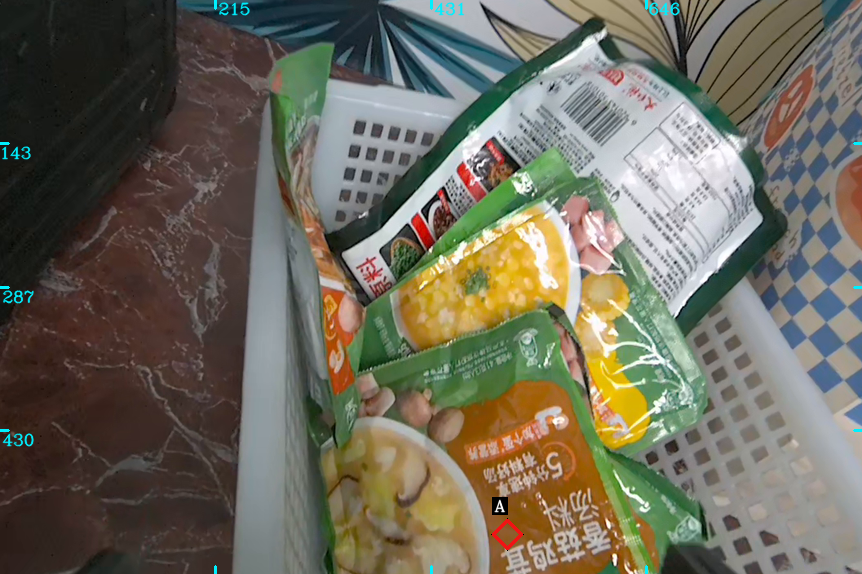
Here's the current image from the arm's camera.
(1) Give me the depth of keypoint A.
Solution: Roughly 22 centimeters.
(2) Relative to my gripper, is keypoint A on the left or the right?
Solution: Right, that's it.
